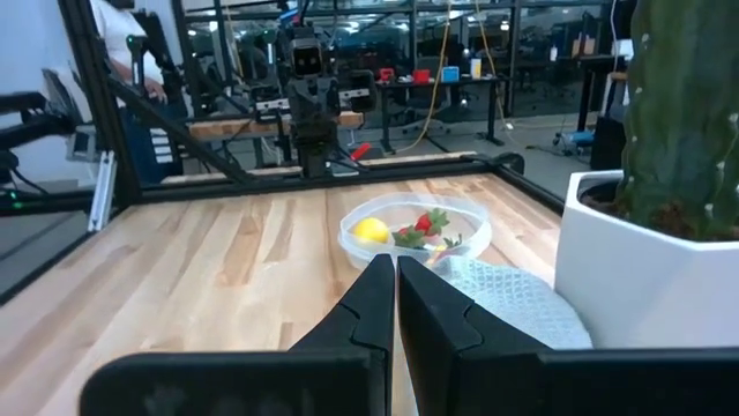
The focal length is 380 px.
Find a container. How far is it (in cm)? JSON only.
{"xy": [396, 208], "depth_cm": 53.2}
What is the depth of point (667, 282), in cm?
21.1
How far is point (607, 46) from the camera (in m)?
3.668
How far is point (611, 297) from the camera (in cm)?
24.4
